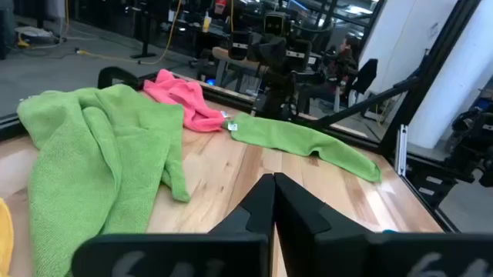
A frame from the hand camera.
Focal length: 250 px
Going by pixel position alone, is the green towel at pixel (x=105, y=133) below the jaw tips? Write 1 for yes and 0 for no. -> 0.
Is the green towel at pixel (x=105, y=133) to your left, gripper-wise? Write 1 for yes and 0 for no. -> 1
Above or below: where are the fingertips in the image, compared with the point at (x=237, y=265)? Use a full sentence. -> In the image, the fingertips are above the point at (x=237, y=265).
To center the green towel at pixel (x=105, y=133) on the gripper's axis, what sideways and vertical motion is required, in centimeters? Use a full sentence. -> To line the gripper up with the green towel at pixel (x=105, y=133) in its own frame, it should move 22.3 cm to the left and 5.9 cm down.
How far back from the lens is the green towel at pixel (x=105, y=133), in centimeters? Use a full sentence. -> Seen from the camera, the green towel at pixel (x=105, y=133) lies at a depth of 36.6 cm.
